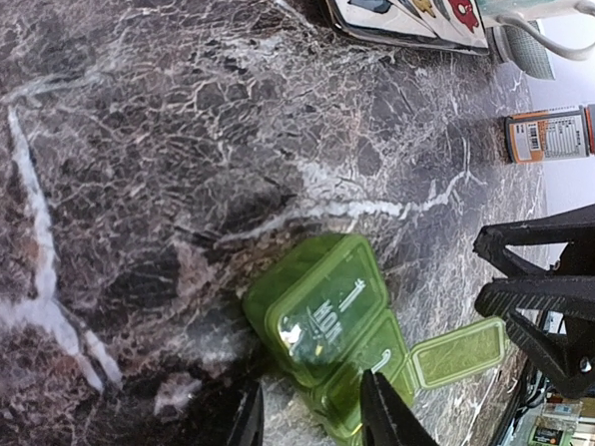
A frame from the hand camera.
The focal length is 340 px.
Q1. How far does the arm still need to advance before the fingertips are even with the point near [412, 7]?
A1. Along the tool axis, the point near [412, 7] sits beyond the tool tip by 12.0 cm.

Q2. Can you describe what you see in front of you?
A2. I see a dark marbled surface with a green, translucent pill organizer on it, and one flat green lid sticking out to the side. An orange container with a label stands near the right edge, and part of a printed, tray-like item shows at the top. Black gripper fingers reach in from the right and the bottom.

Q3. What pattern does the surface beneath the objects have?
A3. It has a dark marbled pattern with pale, branching veins.

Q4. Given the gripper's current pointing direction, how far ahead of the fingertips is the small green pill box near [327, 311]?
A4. Along the tool axis, the small green pill box near [327, 311] sits beyond the tool tip by 0.6 cm.

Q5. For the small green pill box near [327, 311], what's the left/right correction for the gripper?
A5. The left-right offset of the small green pill box near [327, 311] with respect to the end effector is 0.4 cm to the right.

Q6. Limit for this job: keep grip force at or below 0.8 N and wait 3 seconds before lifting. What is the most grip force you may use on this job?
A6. 0.8 N

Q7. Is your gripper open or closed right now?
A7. It is open.

